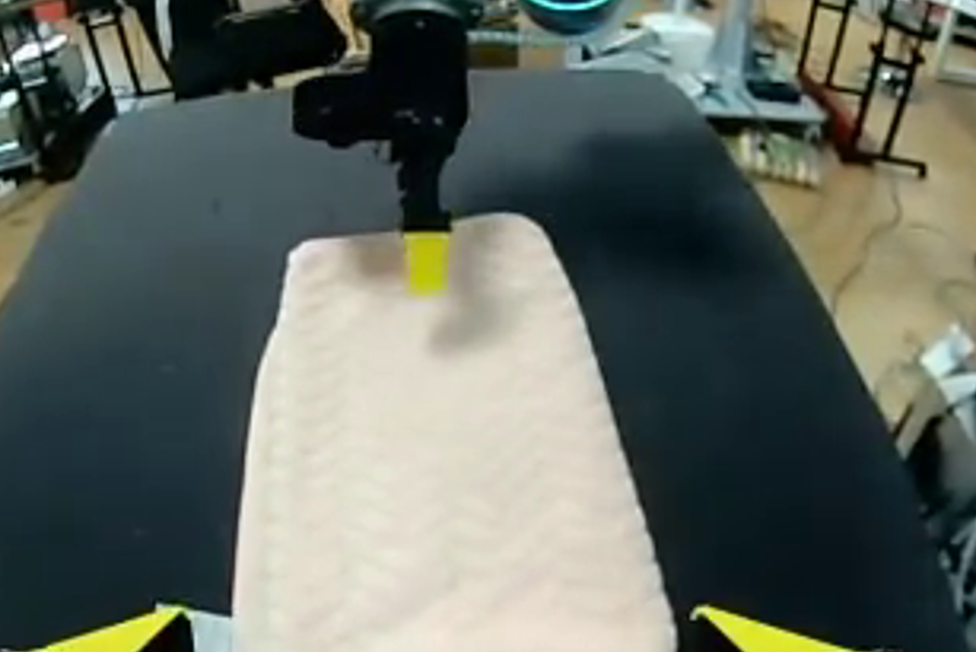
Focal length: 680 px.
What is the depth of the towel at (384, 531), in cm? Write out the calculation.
Actual size ≈ 20.3 cm
Edge pixels: (235, 553), (638, 494)
Apparent size = sqrt((638 - 235)^2 + (553 - 494)^2) = 407 px
Depth = focal length * actual size / apparent size = 680 * 20.3 / 407 = 33.9 cm
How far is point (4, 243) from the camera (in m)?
1.838
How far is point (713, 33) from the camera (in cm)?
209.2
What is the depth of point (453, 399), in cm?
35.8
